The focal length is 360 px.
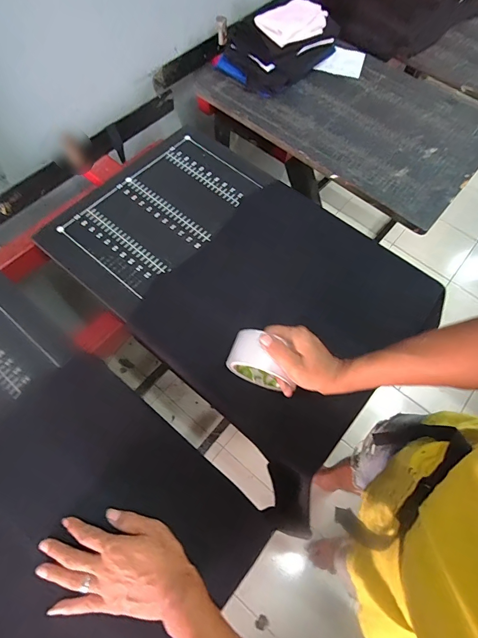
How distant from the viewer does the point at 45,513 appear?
0.442 meters

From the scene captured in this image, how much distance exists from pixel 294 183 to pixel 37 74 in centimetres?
64.4

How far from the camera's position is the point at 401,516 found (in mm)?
398

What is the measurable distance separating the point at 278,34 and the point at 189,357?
693 mm

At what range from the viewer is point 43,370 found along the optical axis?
518 mm

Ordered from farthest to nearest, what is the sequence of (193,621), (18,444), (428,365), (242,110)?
1. (242,110)
2. (18,444)
3. (428,365)
4. (193,621)

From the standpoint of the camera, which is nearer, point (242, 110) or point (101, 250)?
point (101, 250)

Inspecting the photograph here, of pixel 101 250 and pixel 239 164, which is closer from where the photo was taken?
pixel 101 250

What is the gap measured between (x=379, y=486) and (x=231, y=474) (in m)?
0.762

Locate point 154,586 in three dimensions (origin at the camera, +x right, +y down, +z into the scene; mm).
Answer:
(-92, 288, 383)

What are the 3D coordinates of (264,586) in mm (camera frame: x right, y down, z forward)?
(78, 817, 1089)

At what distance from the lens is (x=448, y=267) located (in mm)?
1779

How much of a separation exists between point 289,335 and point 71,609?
1.308ft

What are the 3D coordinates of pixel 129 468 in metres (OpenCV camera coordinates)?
(-0.145, 0.198, 0.474)

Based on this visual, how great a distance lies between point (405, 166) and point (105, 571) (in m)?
0.822

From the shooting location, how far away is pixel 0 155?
2.741ft

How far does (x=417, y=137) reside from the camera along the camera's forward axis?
77.4 cm

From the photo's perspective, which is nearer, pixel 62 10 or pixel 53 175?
pixel 53 175

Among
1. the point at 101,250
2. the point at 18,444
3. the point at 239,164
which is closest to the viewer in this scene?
the point at 18,444

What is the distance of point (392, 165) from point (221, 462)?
979mm

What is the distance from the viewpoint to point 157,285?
59.5 centimetres

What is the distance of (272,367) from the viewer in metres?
0.458

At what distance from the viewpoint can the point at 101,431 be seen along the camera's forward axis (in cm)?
48.9
